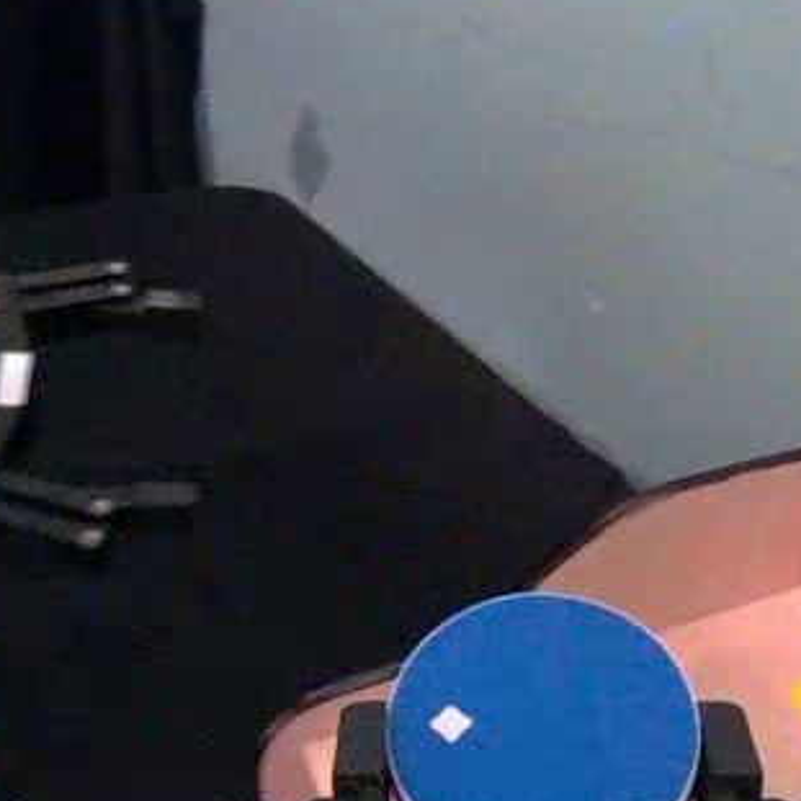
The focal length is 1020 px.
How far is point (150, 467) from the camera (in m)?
0.501
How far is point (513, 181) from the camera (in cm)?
55.1
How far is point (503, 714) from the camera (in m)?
0.150
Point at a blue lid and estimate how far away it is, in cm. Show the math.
Pixel: (544, 735)
Opposite edges: (390, 731), (699, 731)
Apparent span = 699 - 390 = 309 px
True span: about 4.5 cm
Distance from the camera = focal length * true span / apparent span = 1020 * 4.5 / 309 = 14.9 cm
